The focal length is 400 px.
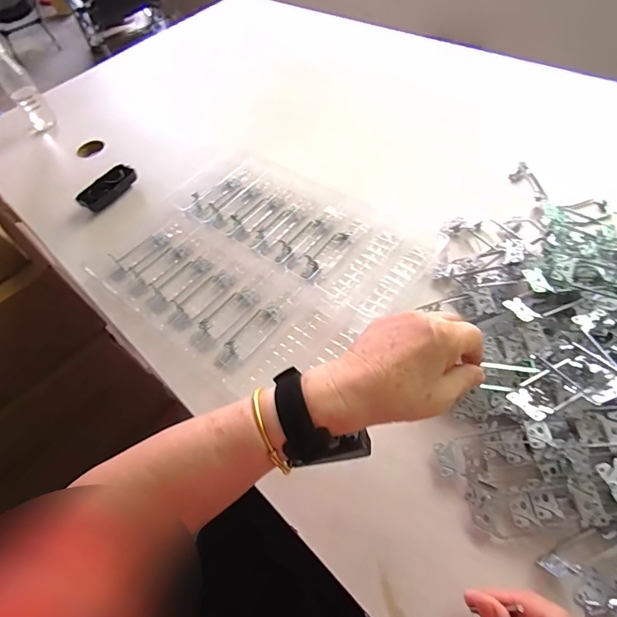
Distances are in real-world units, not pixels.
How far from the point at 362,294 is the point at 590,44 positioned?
145.5 cm

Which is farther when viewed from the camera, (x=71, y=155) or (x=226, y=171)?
(x=71, y=155)

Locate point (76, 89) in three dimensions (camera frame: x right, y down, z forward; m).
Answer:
(-0.501, -0.475, 0.864)

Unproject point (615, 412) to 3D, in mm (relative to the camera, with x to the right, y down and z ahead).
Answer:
(285, 97, 371)

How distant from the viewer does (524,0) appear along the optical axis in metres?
1.329

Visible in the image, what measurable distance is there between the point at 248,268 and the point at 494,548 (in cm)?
43.0

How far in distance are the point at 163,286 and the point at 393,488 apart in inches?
15.76

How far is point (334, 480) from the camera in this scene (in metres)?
0.403

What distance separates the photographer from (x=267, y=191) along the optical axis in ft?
2.179

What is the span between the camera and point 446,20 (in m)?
1.433

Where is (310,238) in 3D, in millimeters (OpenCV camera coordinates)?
(3, -102, 579)

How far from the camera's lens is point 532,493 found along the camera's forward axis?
366 millimetres

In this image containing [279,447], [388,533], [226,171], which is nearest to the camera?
[279,447]

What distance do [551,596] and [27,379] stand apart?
1.001 m

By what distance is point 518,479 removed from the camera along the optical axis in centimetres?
37.8

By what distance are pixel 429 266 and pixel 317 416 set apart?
12.35 inches

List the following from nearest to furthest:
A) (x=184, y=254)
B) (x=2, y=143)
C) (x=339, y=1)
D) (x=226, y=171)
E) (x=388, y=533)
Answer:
(x=388, y=533)
(x=184, y=254)
(x=226, y=171)
(x=2, y=143)
(x=339, y=1)

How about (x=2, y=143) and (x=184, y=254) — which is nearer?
(x=184, y=254)

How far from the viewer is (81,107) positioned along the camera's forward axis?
84.2cm

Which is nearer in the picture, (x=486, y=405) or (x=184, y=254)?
(x=486, y=405)

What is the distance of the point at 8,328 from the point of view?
2.600 ft

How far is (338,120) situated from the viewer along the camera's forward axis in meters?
0.895
